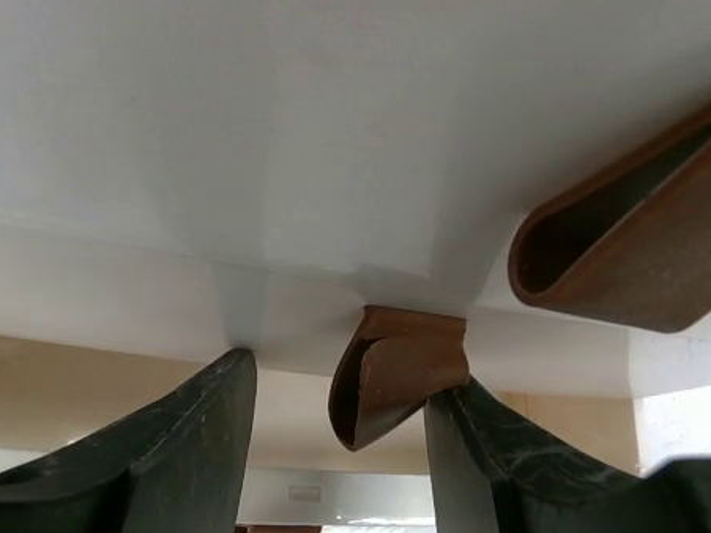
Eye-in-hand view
Turning the camera which way, left or right, would fail to move the larger brown handle at (688,202) toward the centre of the frame?
Answer:
left
If the image were spun a whole turn in its own plane, would the larger brown handle at (688,202) lie to the right or left of the small brown handle at (399,371)?
Answer:
right
